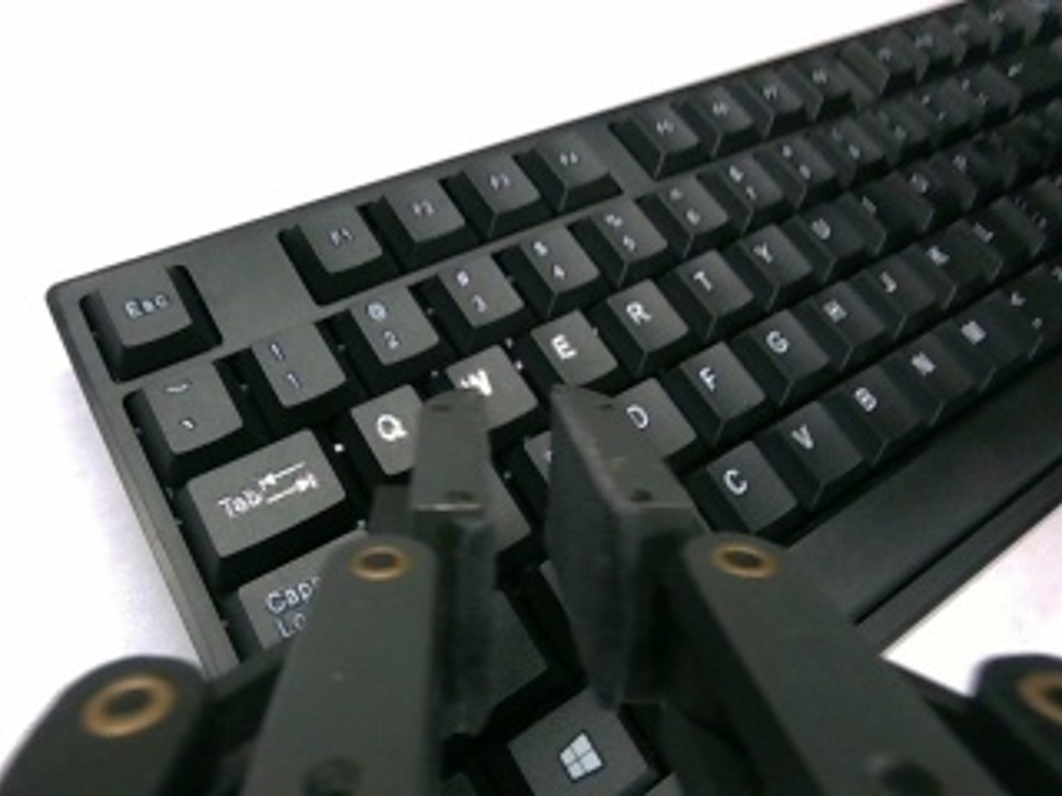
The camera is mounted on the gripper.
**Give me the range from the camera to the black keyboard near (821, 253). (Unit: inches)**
6.4 inches from the camera.

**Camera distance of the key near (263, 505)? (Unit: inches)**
Close to 4.5 inches.

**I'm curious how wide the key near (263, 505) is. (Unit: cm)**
Looks like 2.5 centimetres.

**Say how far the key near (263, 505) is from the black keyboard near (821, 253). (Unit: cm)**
About 13.3 centimetres, straight-line.

